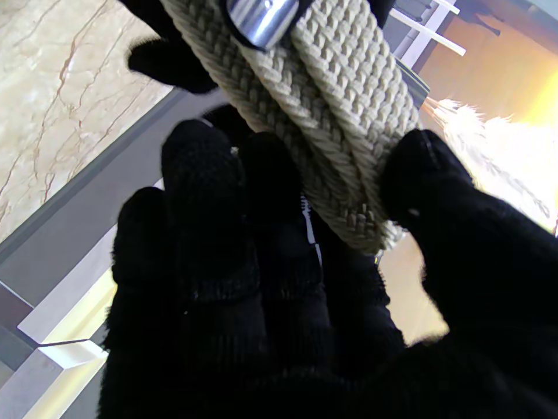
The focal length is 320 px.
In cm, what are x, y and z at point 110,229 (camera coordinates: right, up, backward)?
(-20.7, -2.5, -39.8)

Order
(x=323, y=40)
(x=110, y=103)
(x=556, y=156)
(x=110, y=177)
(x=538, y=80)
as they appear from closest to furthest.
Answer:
(x=323, y=40), (x=110, y=103), (x=110, y=177), (x=556, y=156), (x=538, y=80)

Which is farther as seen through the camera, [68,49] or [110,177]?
[110,177]

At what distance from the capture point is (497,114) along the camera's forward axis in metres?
0.60

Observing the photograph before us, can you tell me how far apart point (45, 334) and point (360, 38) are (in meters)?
0.42

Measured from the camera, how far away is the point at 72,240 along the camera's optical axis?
1.277 ft

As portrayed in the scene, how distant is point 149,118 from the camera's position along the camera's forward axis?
46.8cm

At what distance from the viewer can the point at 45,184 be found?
37.7 cm

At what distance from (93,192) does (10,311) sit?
0.514 feet

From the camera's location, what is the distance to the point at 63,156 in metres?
0.37

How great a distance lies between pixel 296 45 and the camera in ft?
0.31

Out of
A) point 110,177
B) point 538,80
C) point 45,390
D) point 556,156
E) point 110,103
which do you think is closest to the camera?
point 45,390

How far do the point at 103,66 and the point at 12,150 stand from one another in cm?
11.9

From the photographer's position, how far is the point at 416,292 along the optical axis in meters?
0.42

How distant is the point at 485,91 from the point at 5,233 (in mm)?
809

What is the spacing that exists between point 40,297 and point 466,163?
640 mm

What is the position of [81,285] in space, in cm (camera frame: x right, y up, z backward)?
(-22.6, -8.7, -37.0)

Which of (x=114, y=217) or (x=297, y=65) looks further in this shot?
(x=114, y=217)

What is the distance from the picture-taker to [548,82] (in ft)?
2.19

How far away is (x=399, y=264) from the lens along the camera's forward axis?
0.43m

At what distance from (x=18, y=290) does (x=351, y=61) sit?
0.43 meters

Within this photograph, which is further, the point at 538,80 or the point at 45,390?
the point at 538,80

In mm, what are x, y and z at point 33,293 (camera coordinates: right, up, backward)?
(-274, -94, -362)
